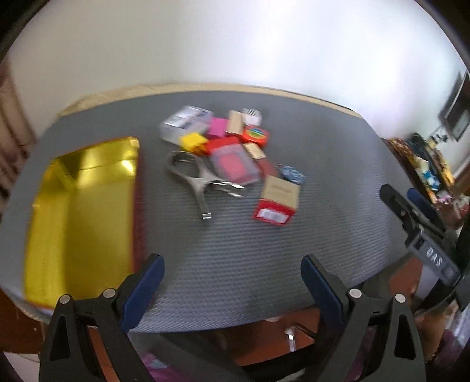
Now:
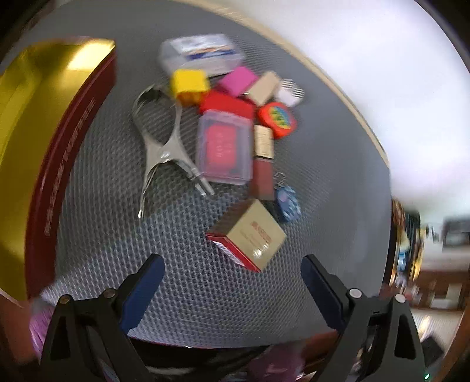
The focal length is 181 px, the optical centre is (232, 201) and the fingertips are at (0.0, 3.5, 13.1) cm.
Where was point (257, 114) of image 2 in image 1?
[241, 138]
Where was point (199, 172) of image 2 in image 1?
[229, 184]
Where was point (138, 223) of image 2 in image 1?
[209, 229]
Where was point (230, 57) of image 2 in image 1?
[204, 117]
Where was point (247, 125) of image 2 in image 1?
[240, 147]
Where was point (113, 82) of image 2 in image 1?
[144, 160]
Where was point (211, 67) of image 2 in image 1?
[198, 128]
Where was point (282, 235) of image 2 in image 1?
[296, 185]
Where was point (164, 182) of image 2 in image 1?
[211, 201]
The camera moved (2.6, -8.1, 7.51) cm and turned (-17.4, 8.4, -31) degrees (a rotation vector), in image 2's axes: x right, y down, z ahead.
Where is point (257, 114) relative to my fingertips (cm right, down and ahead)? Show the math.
Match in image 1: (241, 138)
Lens distortion: too large to triangulate
Depth ≈ 20.6 cm
Right of the camera ≈ 3.1 cm
Down from the camera ≈ -11.0 cm
From the fingertips = (right, down, depth) − fingertips = (3.1, -11.0, 20.6) − (0.0, 3.5, 13.1) = (3.1, -14.5, 7.5) cm
Would the fingertips close on that exact spot? no
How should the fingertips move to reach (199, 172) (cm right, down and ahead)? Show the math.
Match in image 1: (229, 184)
Lens distortion: small
Without the rotation = (229, 184) rotated by (17.4, -8.4, 31) degrees = (228, 121)
Disparity in y = 121 − 172 = -51 px
Pixels from centre = 121 − 201 = -80 px
Depth = (focal length × move down − pixels from centre × move ahead) / disparity = (181 × (-8.1) − (-80) × 7.51) / (-51) = (-1466.1 − (-600.8)) / (-51) = -865.3 / (-51) = 17.0 cm
Right of the camera = (x − centre x) × depth / focal length = (199 − 232) × 17.0 / 181 = -3.1 cm
Down from the camera = (y − centre y) × depth / focal length = (172 − 201) × 17.0 / 181 = -2.7 cm
From the fingertips = (right, down, depth) − fingertips = (-3.1, -2.7, 17.0) − (0.0, 3.5, 13.1) = (-3.1, -6.2, 3.9) cm
Would the fingertips close on that exact spot? no
